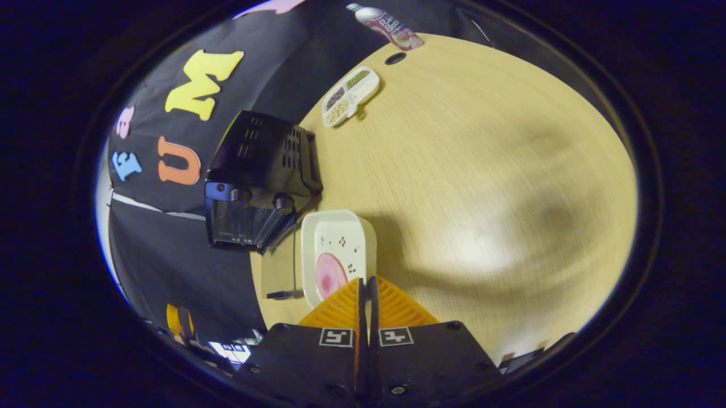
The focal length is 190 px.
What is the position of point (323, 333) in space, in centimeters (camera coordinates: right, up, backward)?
(-1.9, -6.5, -6.2)

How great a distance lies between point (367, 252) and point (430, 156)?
13.1 centimetres

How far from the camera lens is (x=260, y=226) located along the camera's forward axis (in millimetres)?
393

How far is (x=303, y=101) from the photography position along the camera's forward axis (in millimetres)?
522

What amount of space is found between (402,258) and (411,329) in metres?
0.123

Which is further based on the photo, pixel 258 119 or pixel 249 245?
pixel 249 245

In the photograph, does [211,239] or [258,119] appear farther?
[211,239]

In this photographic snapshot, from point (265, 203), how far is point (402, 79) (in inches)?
13.29

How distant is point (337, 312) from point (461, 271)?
0.376 ft

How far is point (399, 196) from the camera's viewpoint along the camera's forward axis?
0.205 metres

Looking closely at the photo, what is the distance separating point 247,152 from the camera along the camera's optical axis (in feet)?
0.809

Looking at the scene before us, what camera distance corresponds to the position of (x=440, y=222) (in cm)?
16.4

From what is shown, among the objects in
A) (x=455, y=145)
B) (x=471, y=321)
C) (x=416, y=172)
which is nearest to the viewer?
(x=471, y=321)

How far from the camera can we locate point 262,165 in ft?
0.845

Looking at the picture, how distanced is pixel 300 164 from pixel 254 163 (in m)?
0.094

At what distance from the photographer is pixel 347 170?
0.283 meters

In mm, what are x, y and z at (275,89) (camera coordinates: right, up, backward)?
(-314, 476, -447)

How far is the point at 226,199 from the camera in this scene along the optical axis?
0.231 meters

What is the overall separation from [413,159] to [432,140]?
1.38 inches

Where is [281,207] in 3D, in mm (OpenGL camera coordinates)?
(-139, 1, -280)

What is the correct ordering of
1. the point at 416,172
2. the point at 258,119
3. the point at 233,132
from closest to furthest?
the point at 416,172, the point at 233,132, the point at 258,119

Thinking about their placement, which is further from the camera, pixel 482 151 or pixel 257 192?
pixel 257 192

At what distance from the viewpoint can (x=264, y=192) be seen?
25.8 cm
